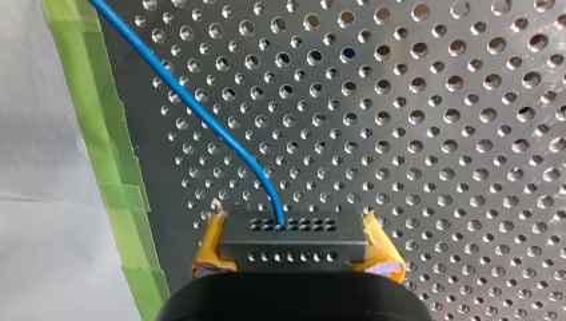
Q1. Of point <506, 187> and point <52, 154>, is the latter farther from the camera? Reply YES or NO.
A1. YES

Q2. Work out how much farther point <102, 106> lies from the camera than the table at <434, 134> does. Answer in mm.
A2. 44 mm

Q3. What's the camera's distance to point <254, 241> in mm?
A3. 112 mm

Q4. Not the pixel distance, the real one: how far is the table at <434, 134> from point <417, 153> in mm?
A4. 16 mm

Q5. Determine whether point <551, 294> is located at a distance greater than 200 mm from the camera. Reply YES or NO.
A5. YES

